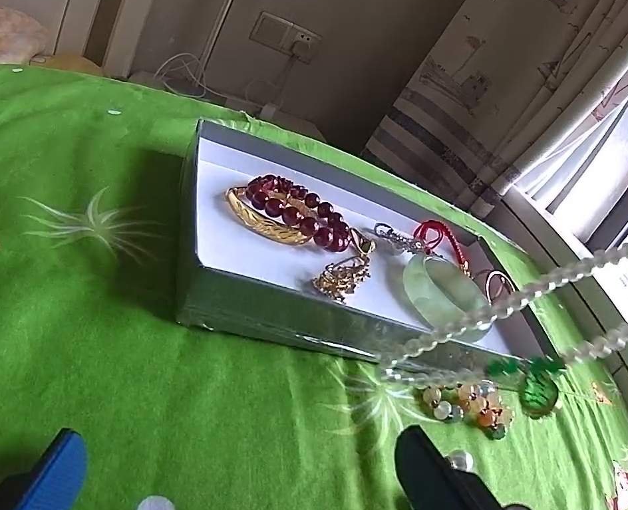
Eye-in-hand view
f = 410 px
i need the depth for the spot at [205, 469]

0.121 metres

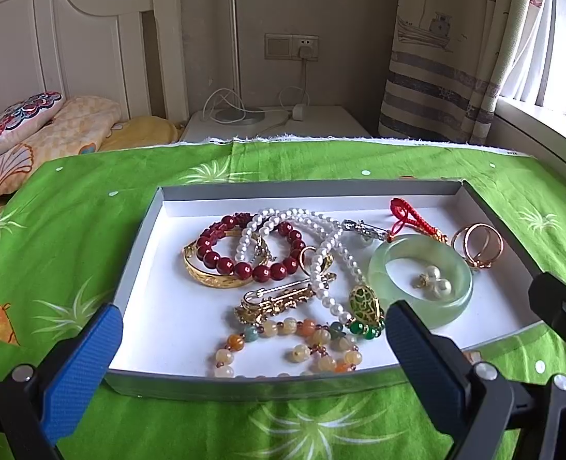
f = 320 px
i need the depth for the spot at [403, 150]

0.409 metres

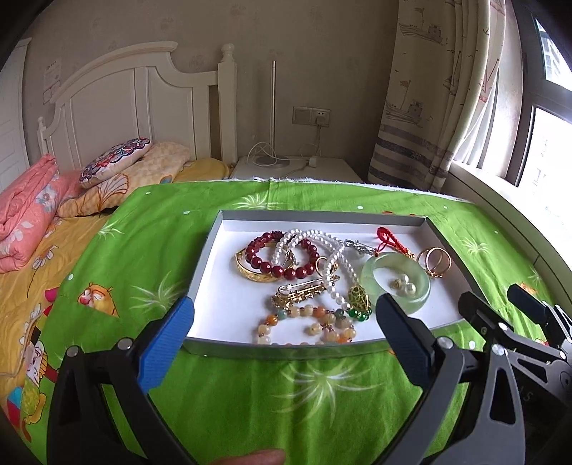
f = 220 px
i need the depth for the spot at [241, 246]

0.251 metres

